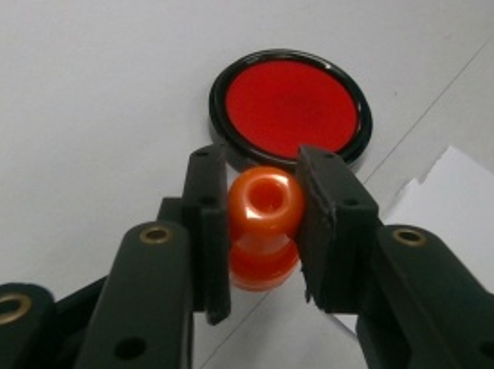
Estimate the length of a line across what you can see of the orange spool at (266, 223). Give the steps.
Actual span: about 3.3 cm
Edge pixels: (266, 168), (266, 288)
Span in pixels = 288 - 168 = 120 px
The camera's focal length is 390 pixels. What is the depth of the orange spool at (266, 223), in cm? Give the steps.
Depth = focal length * actual span / span in pixels = 390 * 3.3 / 120 = 10.7 cm
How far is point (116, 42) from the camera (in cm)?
18.7
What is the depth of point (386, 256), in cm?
7.1
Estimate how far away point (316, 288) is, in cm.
9.0
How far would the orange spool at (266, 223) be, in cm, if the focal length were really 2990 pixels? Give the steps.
Depth = focal length * actual span / span in pixels = 2990 * 3.3 / 120 = 82.2 cm
